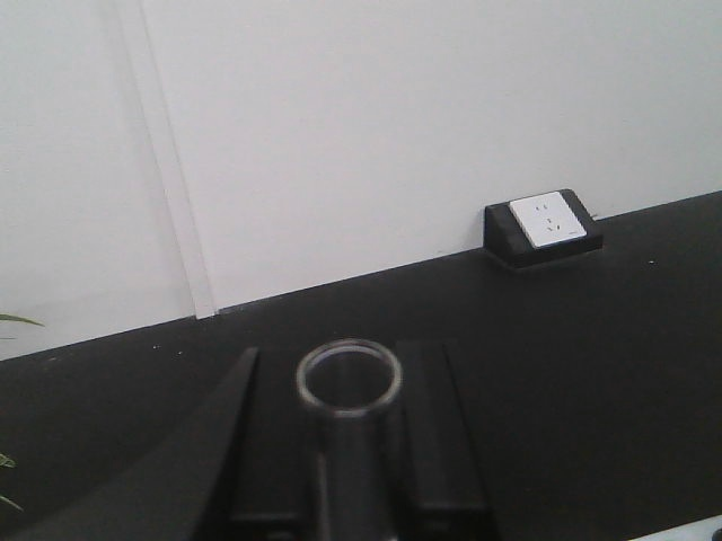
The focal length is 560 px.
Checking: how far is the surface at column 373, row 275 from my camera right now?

About 0.819 metres from the camera.

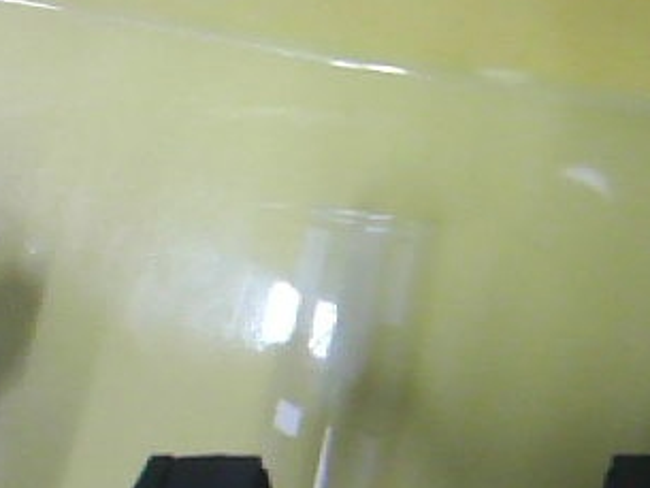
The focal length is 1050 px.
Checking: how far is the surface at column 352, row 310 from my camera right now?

About 0.170 metres from the camera.

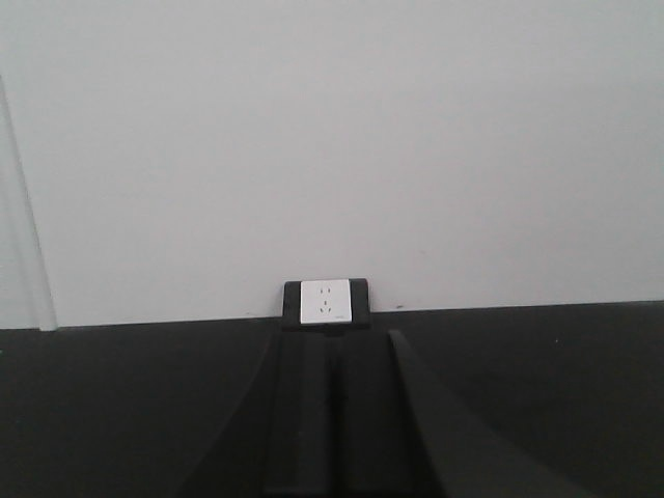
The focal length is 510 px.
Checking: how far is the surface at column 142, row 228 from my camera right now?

About 0.883 metres from the camera.

